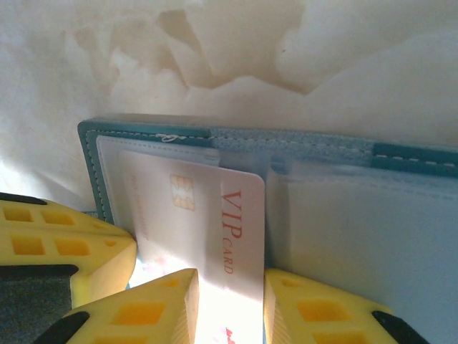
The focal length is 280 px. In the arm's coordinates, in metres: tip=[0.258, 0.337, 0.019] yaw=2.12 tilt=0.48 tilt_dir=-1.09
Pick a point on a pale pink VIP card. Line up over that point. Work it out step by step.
Pale pink VIP card: at (197, 214)
Where the gripper would land: (230, 281)
Offset right in the image ≈ -0.011 m
Offset up in the image ≈ 0.023 m
Image right, in the arm's axes = (cos(yaw), sin(yaw)) = (cos(2.12), sin(2.12)) = (-0.522, 0.853)
Image up, in the arm's axes = (-sin(yaw), cos(yaw)) = (-0.853, -0.522)
Move = offset right * image right + offset up * image up = -0.011 * (-0.522, 0.853) + 0.023 * (-0.853, -0.522) = (-0.014, -0.021) m
Goal = tip + move = (0.258, 0.337) + (-0.014, -0.021) = (0.244, 0.316) m
Length of the move = sqrt((-0.014)^2 + (-0.021)^2) = 0.025 m
Lined up before moving (within 0.02 m)? 0.025 >= 0.02, so no
